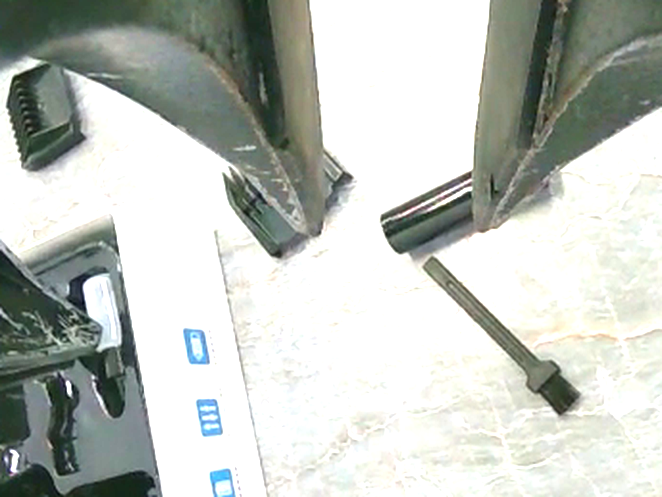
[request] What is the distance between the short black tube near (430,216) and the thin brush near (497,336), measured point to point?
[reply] 0.053 metres
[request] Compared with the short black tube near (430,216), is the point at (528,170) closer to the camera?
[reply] Yes
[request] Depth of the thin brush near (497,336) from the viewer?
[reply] 0.285 metres
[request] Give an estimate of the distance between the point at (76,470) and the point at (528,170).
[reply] 0.266 metres
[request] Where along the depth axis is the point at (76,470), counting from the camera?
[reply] 0.313 metres
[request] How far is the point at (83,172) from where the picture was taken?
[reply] 0.407 metres
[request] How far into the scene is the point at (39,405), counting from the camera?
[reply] 0.328 metres
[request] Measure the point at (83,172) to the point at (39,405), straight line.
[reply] 0.132 metres
